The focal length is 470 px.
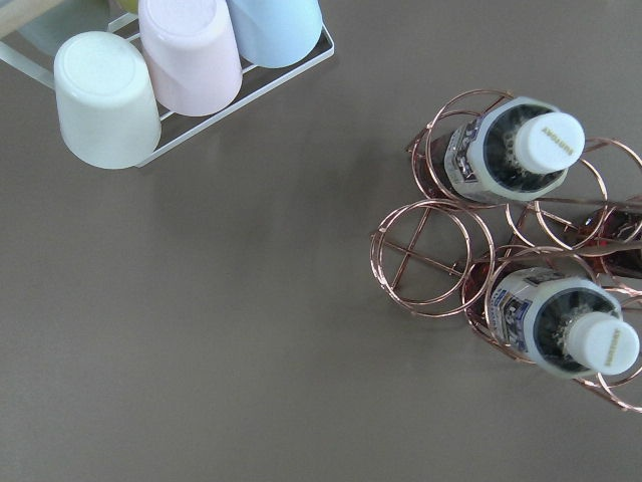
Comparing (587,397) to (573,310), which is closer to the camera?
(573,310)

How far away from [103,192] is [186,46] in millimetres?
212

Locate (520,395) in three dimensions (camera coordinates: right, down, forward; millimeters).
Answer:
(194, 148, 455)

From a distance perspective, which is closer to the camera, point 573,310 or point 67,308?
point 573,310

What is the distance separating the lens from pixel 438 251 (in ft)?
1.490

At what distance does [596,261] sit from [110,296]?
1.519ft

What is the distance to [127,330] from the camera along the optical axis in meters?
0.465

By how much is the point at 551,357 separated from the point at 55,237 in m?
0.452

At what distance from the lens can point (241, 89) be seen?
0.455m

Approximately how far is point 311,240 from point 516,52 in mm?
267

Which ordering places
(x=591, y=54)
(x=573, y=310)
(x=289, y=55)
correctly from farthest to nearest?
(x=591, y=54), (x=289, y=55), (x=573, y=310)

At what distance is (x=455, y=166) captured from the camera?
34.9 centimetres

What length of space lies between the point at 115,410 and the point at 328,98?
375mm

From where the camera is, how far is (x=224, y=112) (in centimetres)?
45.6

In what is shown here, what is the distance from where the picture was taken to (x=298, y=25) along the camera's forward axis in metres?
0.352

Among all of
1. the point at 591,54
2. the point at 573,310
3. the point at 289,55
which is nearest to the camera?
the point at 573,310

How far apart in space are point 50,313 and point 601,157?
563 millimetres

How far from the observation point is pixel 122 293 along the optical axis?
0.465 m

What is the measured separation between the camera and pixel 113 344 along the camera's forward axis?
466 millimetres

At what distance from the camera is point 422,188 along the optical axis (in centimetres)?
42.9

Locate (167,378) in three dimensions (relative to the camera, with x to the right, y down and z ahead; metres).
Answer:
(-0.154, 0.134, 0.465)

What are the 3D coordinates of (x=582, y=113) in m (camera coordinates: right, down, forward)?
(0.251, -0.125, 0.447)

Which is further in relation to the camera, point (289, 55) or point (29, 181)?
point (29, 181)
